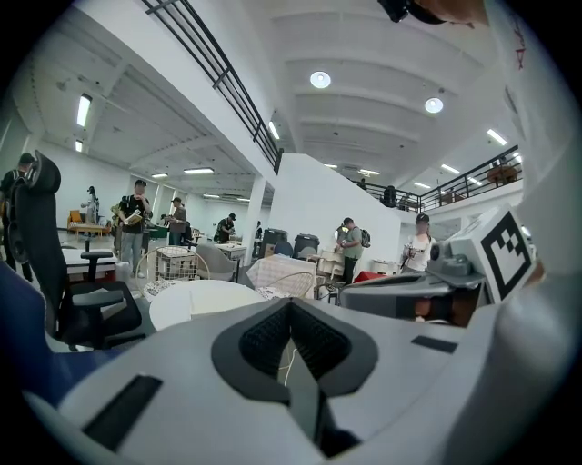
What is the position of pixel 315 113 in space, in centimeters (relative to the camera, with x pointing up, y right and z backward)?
(460.6, 90.3, -429.9)

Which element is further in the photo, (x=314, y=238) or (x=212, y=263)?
(x=314, y=238)

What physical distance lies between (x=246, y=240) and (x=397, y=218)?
436.5 centimetres

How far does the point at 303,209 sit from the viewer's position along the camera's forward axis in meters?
3.989

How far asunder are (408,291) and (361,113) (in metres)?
6.190

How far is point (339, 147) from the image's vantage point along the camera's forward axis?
236.27 inches

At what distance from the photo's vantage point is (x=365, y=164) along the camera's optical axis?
269.85 inches

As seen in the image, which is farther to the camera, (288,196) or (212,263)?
(288,196)

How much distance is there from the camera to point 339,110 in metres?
3.849

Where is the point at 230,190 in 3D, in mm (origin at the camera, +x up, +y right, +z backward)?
(1880, -2718, -5655)

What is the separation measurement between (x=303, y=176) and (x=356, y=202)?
70.55 inches

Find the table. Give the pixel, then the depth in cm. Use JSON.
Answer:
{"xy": [204, 301], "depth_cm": 38.9}

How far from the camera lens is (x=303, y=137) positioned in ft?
19.212

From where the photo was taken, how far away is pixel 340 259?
11.565 ft

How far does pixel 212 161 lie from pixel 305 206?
297.9cm

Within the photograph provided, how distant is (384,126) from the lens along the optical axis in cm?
393.7

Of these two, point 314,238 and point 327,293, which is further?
point 314,238

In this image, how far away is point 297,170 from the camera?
13.464 feet
